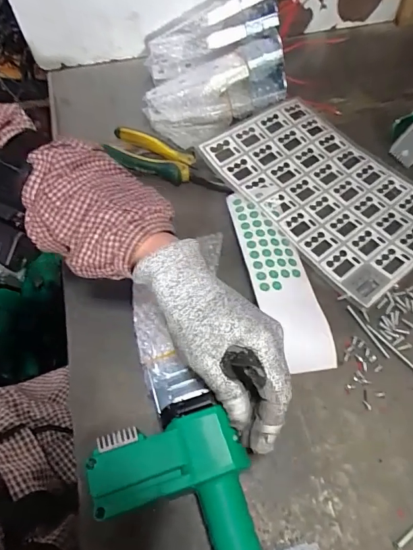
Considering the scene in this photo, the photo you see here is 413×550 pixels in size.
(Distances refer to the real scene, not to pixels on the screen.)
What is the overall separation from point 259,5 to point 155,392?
502 millimetres

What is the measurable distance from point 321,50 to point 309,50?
1.9 centimetres

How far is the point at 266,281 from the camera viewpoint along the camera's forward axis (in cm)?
39.1

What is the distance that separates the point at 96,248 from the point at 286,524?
0.862 feet

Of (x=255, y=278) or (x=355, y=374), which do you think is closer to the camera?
(x=355, y=374)

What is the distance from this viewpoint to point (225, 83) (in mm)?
507

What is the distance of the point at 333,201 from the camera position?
1.503ft

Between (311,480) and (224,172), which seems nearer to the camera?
(311,480)

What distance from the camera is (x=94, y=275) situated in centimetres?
32.9

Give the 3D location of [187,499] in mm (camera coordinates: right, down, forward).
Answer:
(-15, 185, 312)

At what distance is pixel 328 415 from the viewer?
1.115 feet

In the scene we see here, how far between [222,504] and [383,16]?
704 mm

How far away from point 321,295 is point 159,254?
0.189 meters

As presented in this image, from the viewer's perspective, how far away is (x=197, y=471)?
0.275 meters

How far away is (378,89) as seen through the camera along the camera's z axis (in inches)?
22.77

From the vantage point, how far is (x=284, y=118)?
1.674 feet

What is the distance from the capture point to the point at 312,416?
0.339m

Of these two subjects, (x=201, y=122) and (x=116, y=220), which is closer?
(x=116, y=220)

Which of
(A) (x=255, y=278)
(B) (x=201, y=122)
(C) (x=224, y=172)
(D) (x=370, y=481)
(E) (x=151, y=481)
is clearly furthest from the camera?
(B) (x=201, y=122)

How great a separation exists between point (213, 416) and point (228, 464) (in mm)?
37

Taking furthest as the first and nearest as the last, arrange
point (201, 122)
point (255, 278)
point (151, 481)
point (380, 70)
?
1. point (380, 70)
2. point (201, 122)
3. point (255, 278)
4. point (151, 481)

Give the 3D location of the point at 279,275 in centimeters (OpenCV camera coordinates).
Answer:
(7.4, 0.2, 39.7)

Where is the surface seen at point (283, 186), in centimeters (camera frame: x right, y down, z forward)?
(9.0, -10.1, 46.3)
